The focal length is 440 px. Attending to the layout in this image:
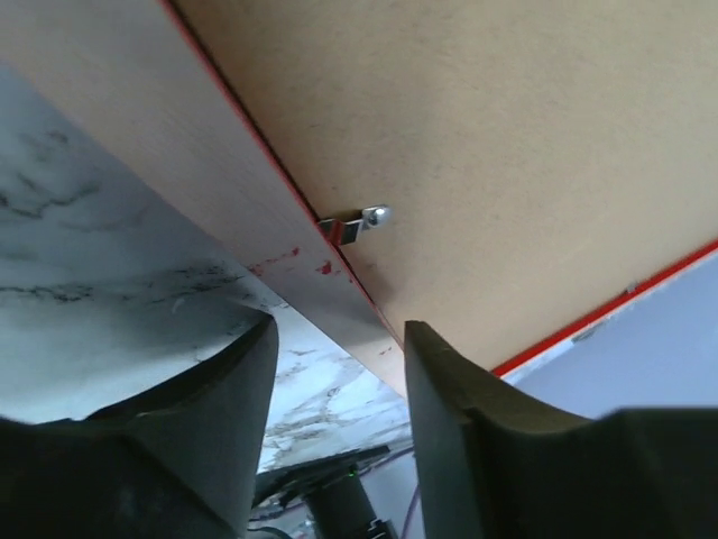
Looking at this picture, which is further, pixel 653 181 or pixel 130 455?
pixel 653 181

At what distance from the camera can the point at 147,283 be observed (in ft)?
0.340

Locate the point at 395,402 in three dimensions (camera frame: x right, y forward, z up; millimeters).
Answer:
(27, 352, -102)

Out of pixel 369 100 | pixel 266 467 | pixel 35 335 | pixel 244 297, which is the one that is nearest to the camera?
pixel 369 100

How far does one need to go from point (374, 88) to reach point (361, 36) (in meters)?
0.010

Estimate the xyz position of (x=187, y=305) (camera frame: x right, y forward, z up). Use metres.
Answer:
(-0.047, 0.118, -0.008)

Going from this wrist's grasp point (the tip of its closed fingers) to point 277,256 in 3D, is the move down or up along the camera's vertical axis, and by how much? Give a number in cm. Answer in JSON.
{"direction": "up", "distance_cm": 2.2}

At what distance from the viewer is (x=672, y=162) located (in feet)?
0.551

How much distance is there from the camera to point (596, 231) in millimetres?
193

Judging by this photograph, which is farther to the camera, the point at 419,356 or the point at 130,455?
the point at 419,356

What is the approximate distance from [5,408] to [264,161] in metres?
0.110

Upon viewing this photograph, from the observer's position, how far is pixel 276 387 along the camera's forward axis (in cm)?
20.1

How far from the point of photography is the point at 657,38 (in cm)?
10.1

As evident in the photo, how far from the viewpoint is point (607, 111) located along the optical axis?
0.381 ft

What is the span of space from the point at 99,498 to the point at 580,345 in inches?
26.56

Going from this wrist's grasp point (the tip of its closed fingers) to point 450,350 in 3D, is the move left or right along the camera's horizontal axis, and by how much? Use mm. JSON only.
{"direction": "right", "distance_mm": 29}

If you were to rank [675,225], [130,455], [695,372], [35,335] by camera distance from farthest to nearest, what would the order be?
[695,372] > [675,225] > [35,335] > [130,455]

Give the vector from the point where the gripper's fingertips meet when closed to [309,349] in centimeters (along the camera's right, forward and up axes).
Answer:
(-1.6, 3.3, -1.2)

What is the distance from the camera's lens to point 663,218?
228mm

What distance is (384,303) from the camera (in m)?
0.155

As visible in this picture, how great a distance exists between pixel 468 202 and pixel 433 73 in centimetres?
4.9

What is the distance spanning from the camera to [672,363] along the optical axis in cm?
57.2

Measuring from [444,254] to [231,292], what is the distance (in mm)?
68

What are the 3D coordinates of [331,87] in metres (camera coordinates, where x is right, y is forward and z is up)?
(-0.005, 0.072, 0.031)

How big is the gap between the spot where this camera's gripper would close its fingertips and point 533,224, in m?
0.077

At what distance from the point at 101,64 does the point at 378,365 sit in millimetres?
143

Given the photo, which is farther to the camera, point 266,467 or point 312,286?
point 266,467
